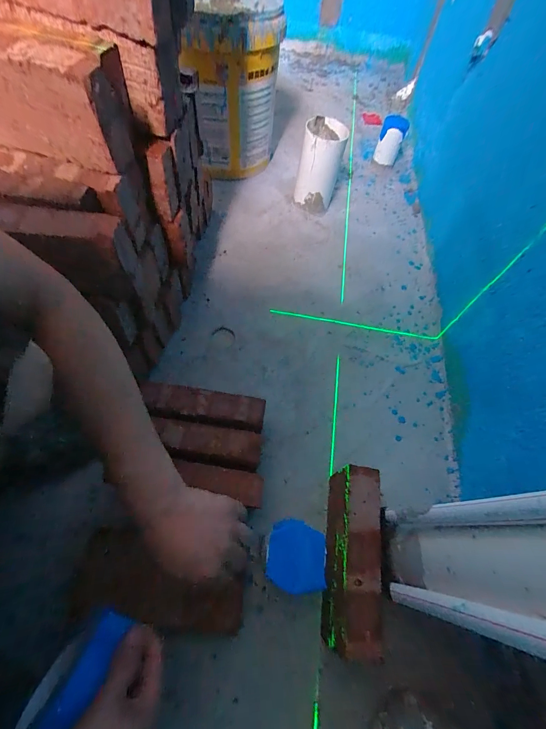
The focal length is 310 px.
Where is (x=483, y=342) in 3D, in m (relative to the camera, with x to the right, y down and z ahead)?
(0.387, -0.041, 0.566)

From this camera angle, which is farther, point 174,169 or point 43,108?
point 174,169

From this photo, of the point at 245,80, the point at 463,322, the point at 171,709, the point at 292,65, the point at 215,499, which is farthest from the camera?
the point at 292,65

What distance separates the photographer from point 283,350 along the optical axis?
66.4 centimetres

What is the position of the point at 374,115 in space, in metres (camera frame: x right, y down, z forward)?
(0.430, -1.057, 1.305)

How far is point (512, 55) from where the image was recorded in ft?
2.414

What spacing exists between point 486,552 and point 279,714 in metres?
0.362

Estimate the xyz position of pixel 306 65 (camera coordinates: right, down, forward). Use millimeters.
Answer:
(164, -1469, 1515)

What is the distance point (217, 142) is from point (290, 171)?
0.253 meters

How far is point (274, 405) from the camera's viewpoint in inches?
23.76

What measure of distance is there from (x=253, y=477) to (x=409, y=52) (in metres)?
2.035

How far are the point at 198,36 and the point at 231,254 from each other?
16.64 inches

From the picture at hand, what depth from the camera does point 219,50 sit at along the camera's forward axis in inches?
27.43

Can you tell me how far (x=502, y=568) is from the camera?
0.792ft

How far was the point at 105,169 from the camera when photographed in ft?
1.287

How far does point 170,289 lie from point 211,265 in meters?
0.195

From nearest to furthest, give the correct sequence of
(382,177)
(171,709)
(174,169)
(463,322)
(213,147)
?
1. (171,709)
2. (174,169)
3. (463,322)
4. (213,147)
5. (382,177)

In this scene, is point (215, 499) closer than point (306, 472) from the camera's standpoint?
Yes

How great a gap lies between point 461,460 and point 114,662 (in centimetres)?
56.4

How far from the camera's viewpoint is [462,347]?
0.625 meters

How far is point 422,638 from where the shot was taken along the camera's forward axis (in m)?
0.436

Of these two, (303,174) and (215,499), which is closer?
(215,499)

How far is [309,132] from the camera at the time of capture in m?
0.744
